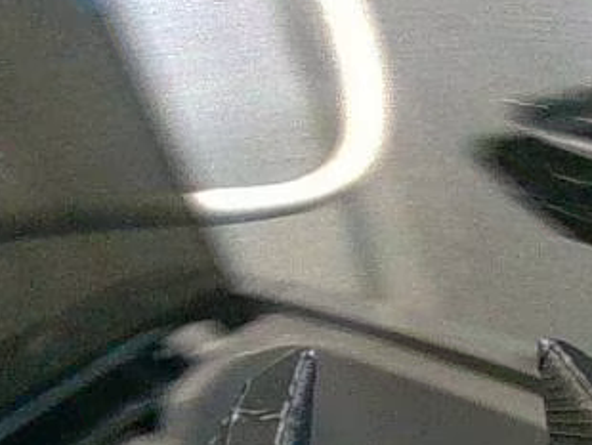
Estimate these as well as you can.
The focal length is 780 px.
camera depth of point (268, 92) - 62 cm
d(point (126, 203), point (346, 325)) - 11 cm
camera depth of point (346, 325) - 35 cm
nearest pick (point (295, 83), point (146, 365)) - point (146, 365)
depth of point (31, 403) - 33 cm
